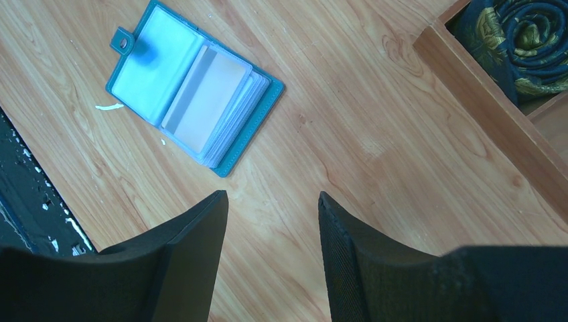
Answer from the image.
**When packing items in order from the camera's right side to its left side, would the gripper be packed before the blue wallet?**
yes

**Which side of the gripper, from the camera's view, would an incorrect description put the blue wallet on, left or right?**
right

